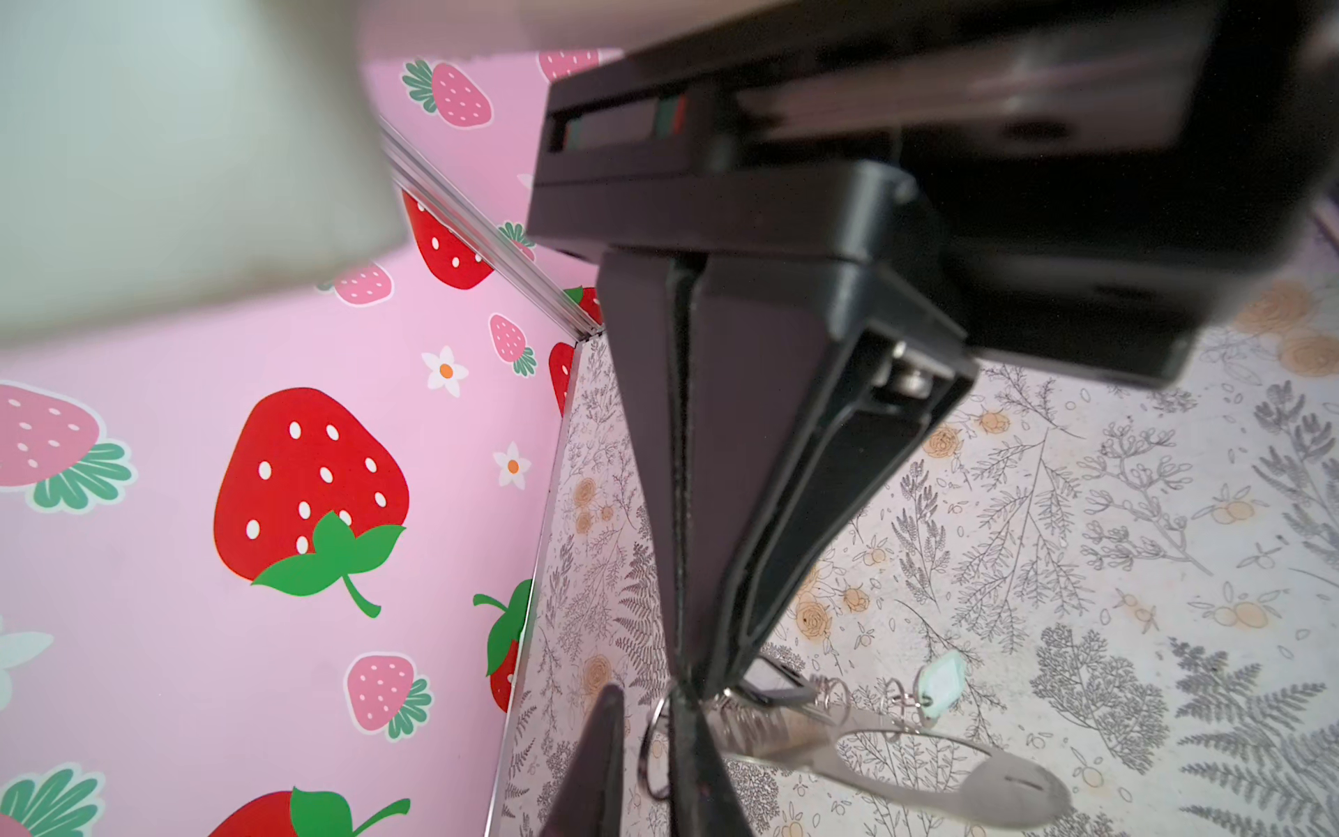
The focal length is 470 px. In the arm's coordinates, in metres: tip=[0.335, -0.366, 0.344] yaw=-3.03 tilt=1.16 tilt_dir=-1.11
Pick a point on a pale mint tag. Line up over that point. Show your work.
Pale mint tag: at (941, 681)
Spot straight below the gripper: (948, 742)
Gap right in the image ≈ 0.007 m
Gap up in the image ≈ 0.034 m
Image right, in the arm's axes = (cos(yaw), sin(yaw)) = (cos(-3.03), sin(-3.03)) = (-0.994, -0.111)
Image up, in the arm's axes = (-sin(yaw), cos(yaw)) = (0.111, -0.994)
Move = gap right * image right + gap up * image up = 0.007 * (-0.994, -0.111) + 0.034 * (0.111, -0.994) = (-0.003, -0.035) m
Target = tip + move = (0.335, -0.366) + (-0.003, -0.035) = (0.332, -0.401) m
Length of the move = sqrt((-0.003)^2 + (-0.035)^2) = 0.035 m
Already lined up (within 0.02 m)? 0.035 >= 0.02, so no
